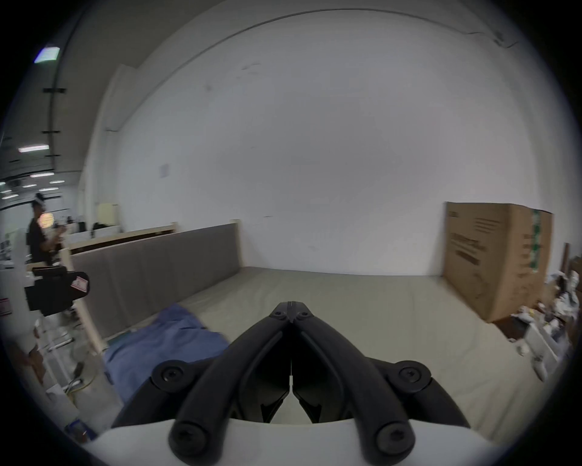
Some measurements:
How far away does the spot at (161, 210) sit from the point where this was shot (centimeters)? About 169.4 cm.
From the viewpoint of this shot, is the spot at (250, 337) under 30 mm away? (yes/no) No.
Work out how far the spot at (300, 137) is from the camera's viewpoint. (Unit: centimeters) About 107.0 cm.
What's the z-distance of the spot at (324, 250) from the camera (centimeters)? About 114.5 cm.
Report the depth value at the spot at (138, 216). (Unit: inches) About 77.3 in.
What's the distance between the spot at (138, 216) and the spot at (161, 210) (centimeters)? About 81.9 cm.
